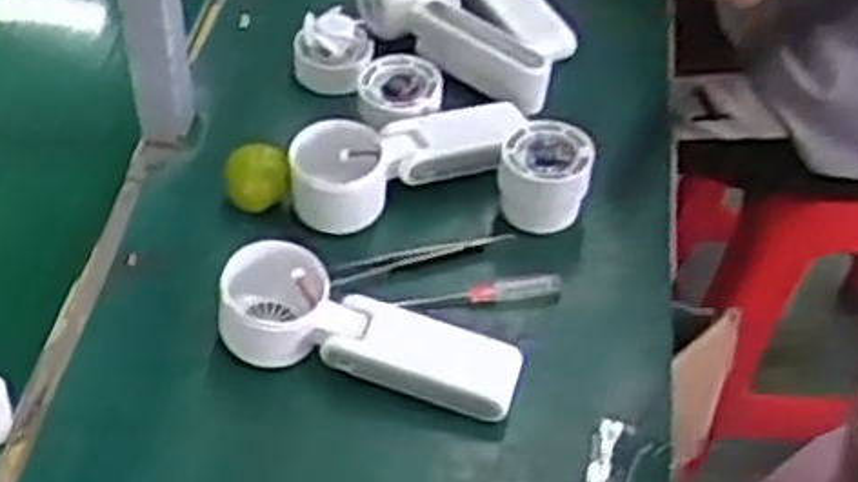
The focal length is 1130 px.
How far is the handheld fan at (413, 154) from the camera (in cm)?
72.0
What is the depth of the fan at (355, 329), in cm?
62.2
